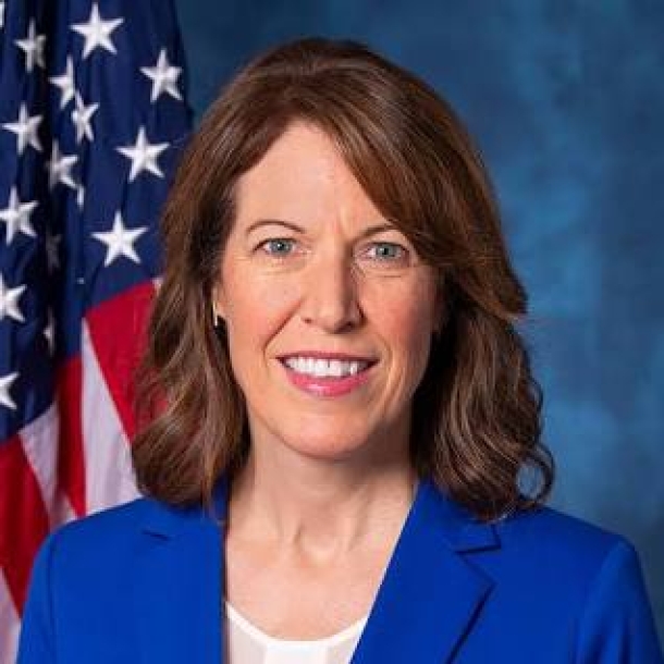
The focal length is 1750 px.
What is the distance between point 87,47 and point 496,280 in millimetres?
1519

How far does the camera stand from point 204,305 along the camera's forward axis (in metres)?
2.83

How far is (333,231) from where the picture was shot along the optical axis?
8.18 ft

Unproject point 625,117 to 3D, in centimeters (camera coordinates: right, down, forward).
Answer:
(82, -60, 486)

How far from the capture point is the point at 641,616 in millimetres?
2506

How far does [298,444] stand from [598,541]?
0.47m

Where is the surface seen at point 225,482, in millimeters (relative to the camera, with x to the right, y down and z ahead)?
(-175, 249, 2885)

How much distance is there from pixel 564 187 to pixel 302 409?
2.51 m

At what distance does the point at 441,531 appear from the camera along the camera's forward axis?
8.74 ft

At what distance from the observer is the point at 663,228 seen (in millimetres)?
4844

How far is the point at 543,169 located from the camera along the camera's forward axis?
4.95 meters

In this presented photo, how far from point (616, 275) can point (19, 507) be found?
75.9 inches

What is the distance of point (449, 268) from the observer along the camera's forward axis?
259cm

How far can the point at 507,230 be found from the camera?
16.3 feet

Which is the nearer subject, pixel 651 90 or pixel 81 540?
pixel 81 540

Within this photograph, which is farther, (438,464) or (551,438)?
(551,438)

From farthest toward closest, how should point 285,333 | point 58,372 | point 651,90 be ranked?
point 651,90 > point 58,372 > point 285,333

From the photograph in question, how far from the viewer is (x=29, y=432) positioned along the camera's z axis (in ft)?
12.5

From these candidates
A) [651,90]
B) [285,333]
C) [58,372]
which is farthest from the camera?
[651,90]

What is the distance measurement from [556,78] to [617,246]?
0.50 meters

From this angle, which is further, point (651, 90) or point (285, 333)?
point (651, 90)

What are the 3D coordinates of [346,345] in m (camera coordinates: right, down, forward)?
(0.02, 0.02, 2.51)

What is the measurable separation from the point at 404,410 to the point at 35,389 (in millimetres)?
1374
